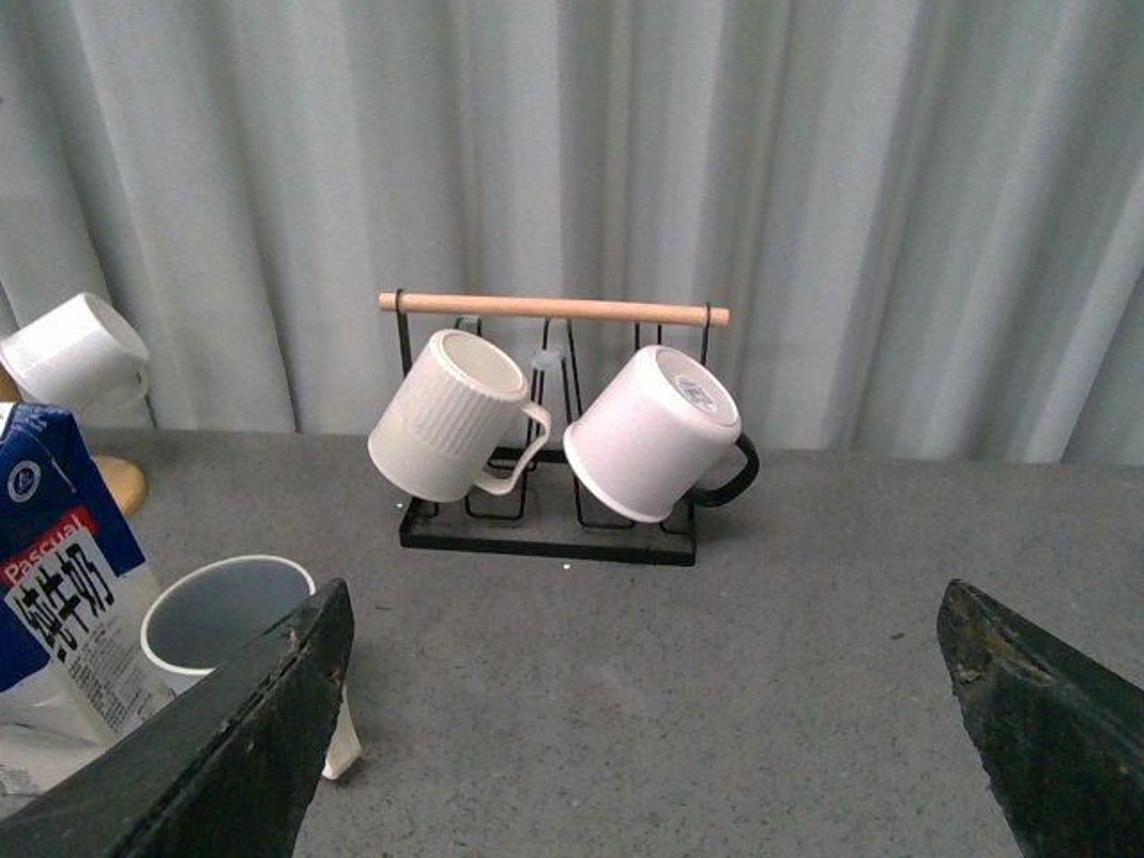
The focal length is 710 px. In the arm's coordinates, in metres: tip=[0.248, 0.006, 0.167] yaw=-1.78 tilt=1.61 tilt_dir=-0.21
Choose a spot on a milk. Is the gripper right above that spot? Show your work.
Milk: at (63, 592)
Going straight down, the gripper lands: below the image
Error right in the image ≈ -0.232 m
Error up in the image ≈ 0.158 m
Image right, in the arm's axes = (cos(yaw), sin(yaw)) = (cos(-1.78), sin(-1.78)) = (-0.208, -0.978)
Image up, in the arm's axes = (-sin(yaw), cos(yaw)) = (0.978, -0.208)
Move = error right * image right + error up * image up = -0.232 * (-0.208, -0.978) + 0.158 * (0.978, -0.208) = (0.203, 0.194) m
New position = tip + move = (0.248, 0.006) + (0.203, 0.194) = (0.451, 0.200) m
Distance to move = sqrt(0.203^2 + 0.194^2) = 0.281 m
Lined up (within 0.02 m)? 0.281 >= 0.02, so no
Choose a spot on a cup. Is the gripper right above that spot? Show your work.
Cup: at (222, 617)
Going straight down, the gripper lands: below the image
Error right in the image ≈ -0.205 m
Error up in the image ≈ 0.217 m
Image right, in the arm's axes = (cos(yaw), sin(yaw)) = (cos(-1.78), sin(-1.78)) = (-0.208, -0.978)
Image up, in the arm's axes = (-sin(yaw), cos(yaw)) = (0.978, -0.208)
Move = error right * image right + error up * image up = -0.205 * (-0.208, -0.978) + 0.217 * (0.978, -0.208) = (0.255, 0.155) m
New position = tip + move = (0.248, 0.006) + (0.255, 0.155) = (0.503, 0.161) m
Distance to move = sqrt(0.255^2 + 0.155^2) = 0.298 m
Lined up (within 0.02 m)? 0.298 >= 0.02, so no
